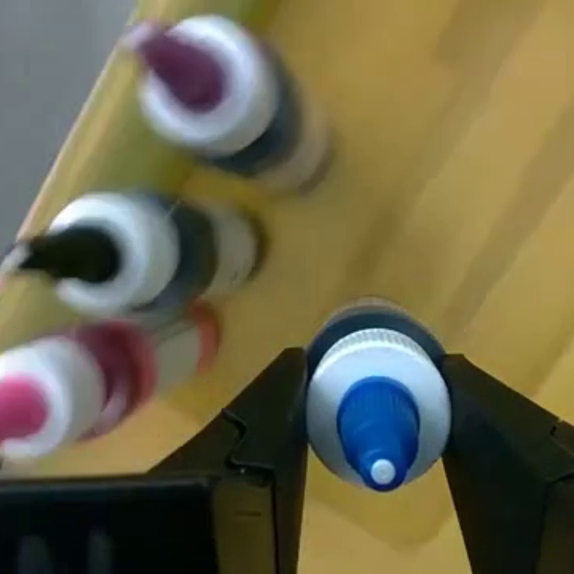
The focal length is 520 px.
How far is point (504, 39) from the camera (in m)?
0.195
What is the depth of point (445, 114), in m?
0.201
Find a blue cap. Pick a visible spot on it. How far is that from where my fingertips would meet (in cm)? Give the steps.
Where the fingertips would meet: pixel (388, 381), depth: about 11.0 cm
Blue cap: pixel (377, 415), depth: about 8.1 cm
Forward = object depth - fingertip depth = 8.1 - 11.0 = -2.9 cm
Right of the fingertips: about -0.4 cm
Down from the fingertips: about 0.0 cm
Total distance = sqrt(forward^2 + right^2 + down^2) = sqrt((-2.9)^2 + (-0.4)^2 + 0.0^2) = 2.9 cm
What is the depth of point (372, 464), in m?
0.075
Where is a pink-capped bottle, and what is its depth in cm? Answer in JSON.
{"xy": [61, 388], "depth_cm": 12.5}
